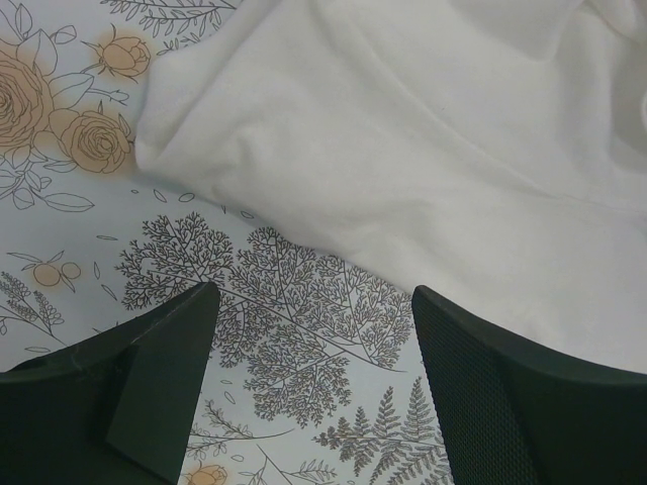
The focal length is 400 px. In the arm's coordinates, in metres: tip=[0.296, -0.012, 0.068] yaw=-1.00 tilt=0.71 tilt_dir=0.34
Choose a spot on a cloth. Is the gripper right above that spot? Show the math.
Cloth: at (452, 146)
Where the gripper would land: (293, 261)
Error right in the image ≈ 0.081 m
Error up in the image ≈ 0.059 m
Image right, in the arm's axes = (cos(yaw), sin(yaw)) = (cos(-1.00), sin(-1.00)) = (0.540, -0.841)
Image up, in the arm's axes = (-sin(yaw), cos(yaw)) = (0.841, 0.540)
Move = error right × image right + error up × image up = 0.081 × (0.540, -0.841) + 0.059 × (0.841, 0.540) = (0.093, -0.036) m
Target = tip + move = (0.296, -0.012) + (0.093, -0.036) = (0.389, -0.048) m
Length of the move = √(0.093² + (-0.036)²) = 0.100 m
Lined up (within 0.02 m)? 0.100 ≥ 0.02, so no
